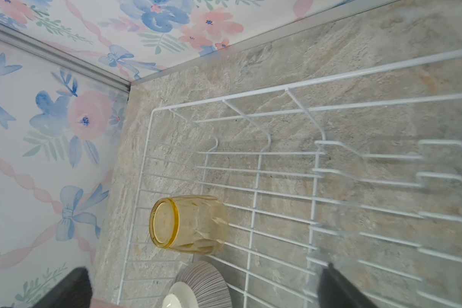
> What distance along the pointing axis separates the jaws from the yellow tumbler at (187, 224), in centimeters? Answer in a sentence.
Along the tool axis, the yellow tumbler at (187, 224) sits beyond the tool tip by 19.1 centimeters.
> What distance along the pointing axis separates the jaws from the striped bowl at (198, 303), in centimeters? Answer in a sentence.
Along the tool axis, the striped bowl at (198, 303) sits beyond the tool tip by 14.5 centimeters.
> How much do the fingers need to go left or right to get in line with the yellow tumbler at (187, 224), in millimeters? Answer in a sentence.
I need to move sideways to line up with the yellow tumbler at (187, 224), and the move is 20 millimeters left.
